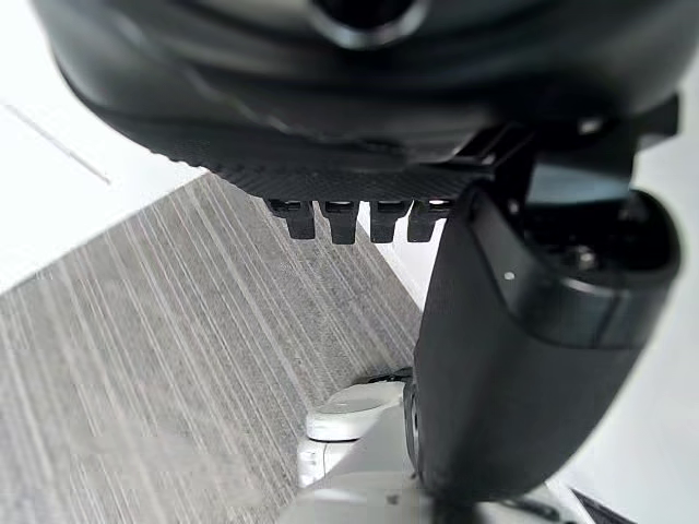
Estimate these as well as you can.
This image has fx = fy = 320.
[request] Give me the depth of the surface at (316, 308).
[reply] 0.644 metres
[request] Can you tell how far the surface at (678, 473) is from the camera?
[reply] 0.238 metres
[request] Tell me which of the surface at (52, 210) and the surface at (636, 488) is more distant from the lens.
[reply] the surface at (52, 210)
